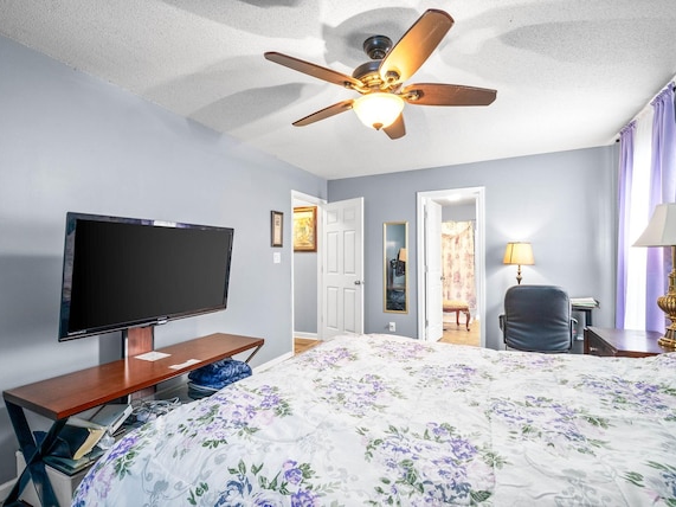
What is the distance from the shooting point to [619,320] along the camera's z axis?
323 cm

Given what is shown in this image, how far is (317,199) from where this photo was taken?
4.91 metres

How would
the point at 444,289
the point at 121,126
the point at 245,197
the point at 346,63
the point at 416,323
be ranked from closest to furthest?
the point at 346,63
the point at 121,126
the point at 245,197
the point at 416,323
the point at 444,289

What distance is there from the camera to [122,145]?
2500 millimetres

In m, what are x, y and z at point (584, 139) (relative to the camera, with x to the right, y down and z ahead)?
(2.53, -1.17, 3.45)

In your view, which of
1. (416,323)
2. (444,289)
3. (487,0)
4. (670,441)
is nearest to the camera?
(670,441)

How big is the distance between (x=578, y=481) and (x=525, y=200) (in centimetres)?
388

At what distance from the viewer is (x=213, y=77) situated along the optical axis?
7.52ft

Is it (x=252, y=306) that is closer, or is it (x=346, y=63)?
(x=346, y=63)

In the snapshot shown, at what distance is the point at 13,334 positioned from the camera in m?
1.93

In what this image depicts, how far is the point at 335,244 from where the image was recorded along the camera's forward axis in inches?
196

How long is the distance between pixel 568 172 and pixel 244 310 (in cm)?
391

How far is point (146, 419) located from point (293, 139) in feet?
8.64

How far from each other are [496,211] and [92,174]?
4.05 metres

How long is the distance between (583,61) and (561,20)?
50 centimetres

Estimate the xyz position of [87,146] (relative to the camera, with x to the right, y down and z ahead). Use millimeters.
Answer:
(-1646, -704, 2285)

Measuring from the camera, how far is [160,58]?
2094mm

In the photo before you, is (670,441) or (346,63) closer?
(670,441)

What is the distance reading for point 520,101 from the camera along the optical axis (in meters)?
2.59

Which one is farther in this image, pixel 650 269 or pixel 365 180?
pixel 365 180

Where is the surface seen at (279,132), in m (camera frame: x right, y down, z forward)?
(-0.55, -1.15, 3.25)

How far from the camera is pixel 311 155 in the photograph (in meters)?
3.98

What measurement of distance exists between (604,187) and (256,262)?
391 centimetres
